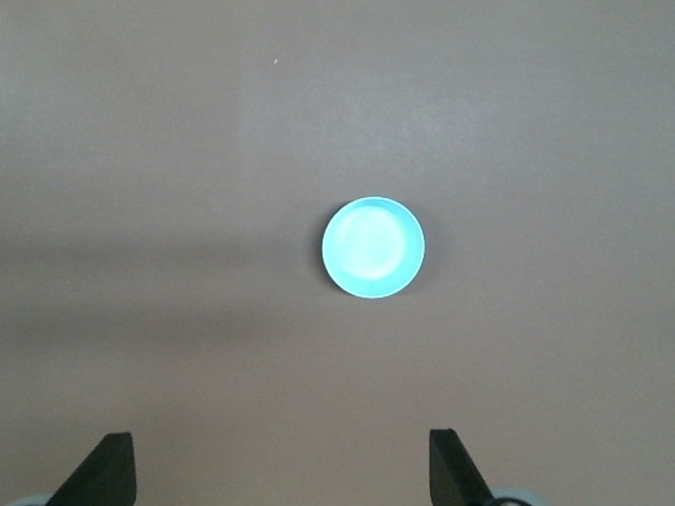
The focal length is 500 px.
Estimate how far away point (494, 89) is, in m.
0.600
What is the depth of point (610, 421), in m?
0.676
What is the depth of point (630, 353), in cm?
66.3
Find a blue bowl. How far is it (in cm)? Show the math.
Pixel: (373, 238)
Edge pixels: (323, 247), (424, 247)
Size in the image = 424 − 323 = 101 px
True size ≈ 12.1 cm
Depth = focal length × true size / size in the image = 500 × 12.1 / 101 = 59.9 cm
